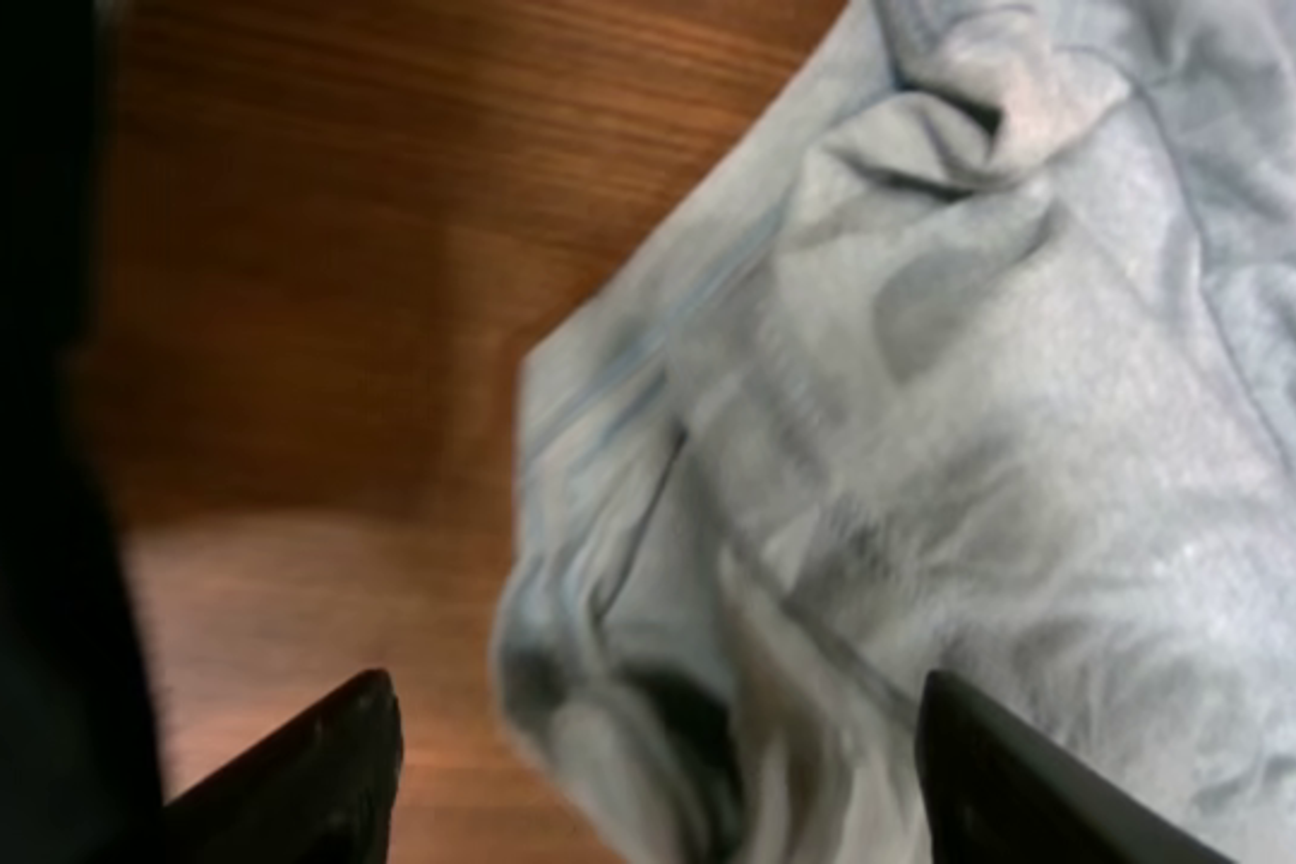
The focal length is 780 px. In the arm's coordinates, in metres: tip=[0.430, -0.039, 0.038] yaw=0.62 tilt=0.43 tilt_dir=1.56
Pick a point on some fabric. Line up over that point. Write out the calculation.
Fabric: at (978, 409)
Spot straight below the gripper: (589, 590)
Gap right in the image ≈ 0.075 m
Gap up in the image ≈ 0.034 m
Image right, in the arm's axes = (cos(yaw), sin(yaw)) = (cos(0.62), sin(0.62)) = (0.814, 0.581)
Image up, in the arm's axes = (-sin(yaw), cos(yaw)) = (-0.581, 0.814)
Move = gap right × image right + gap up × image up = 0.075 × (0.814, 0.581) + 0.034 × (-0.581, 0.814) = (0.041, 0.071) m
Target = tip + move = (0.430, -0.039) + (0.041, 0.071) = (0.471, 0.032) m
Length of the move = √(0.041² + 0.071²) = 0.082 m
Lined up before moving (within 0.02 m)? 0.082 ≥ 0.02, so no
